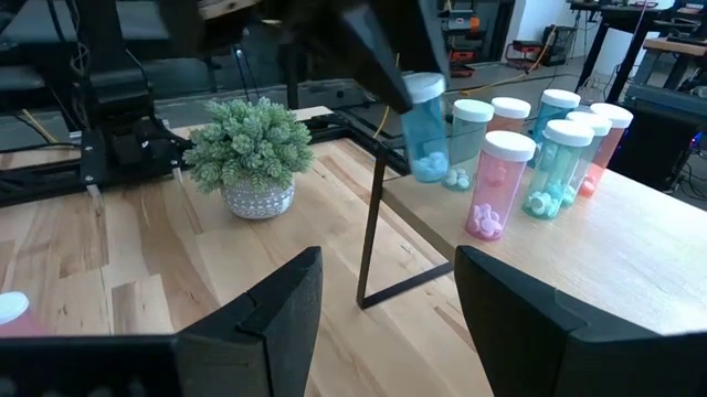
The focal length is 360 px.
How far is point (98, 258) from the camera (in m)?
0.387
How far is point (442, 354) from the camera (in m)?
0.314
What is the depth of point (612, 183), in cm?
29.1
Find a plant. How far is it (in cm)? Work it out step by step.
Location: (251, 148)
Edge pixels: (190, 149), (308, 142)
Apparent size = √((308 − 190)² + (149 − 142)²) = 118 px
Physical size ≈ 13.5 cm
Depth = focal length × physical size ÷ apparent size = 360 × 13.5 ÷ 118 = 41.2 cm
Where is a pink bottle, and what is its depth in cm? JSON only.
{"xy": [506, 147], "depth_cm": 18.1}
